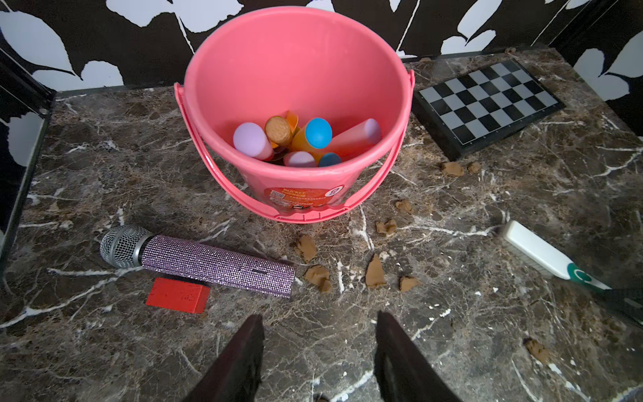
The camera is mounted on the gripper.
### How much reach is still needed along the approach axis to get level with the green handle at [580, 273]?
about 168 mm

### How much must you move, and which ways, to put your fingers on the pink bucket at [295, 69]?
left: 26 mm, up: 92 mm, forward: 274 mm

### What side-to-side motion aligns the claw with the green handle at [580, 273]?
right: 365 mm

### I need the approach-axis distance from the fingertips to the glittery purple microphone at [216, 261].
about 146 mm

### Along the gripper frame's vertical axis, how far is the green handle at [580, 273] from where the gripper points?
down: 143 mm

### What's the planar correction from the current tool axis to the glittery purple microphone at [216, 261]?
left: 120 mm, down: 101 mm

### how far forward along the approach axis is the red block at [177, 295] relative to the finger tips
about 123 mm

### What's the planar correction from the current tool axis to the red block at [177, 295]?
left: 161 mm, down: 129 mm

